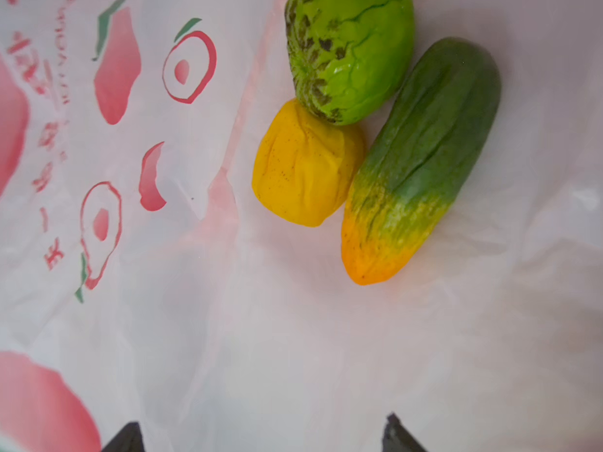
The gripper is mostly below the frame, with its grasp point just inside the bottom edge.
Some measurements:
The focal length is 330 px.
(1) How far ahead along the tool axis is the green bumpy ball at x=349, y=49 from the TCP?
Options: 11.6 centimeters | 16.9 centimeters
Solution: 11.6 centimeters
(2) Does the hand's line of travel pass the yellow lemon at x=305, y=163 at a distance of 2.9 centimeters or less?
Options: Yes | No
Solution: No
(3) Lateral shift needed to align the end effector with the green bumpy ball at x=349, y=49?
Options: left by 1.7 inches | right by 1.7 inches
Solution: right by 1.7 inches
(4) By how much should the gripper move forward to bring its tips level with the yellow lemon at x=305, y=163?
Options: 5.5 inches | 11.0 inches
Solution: 5.5 inches
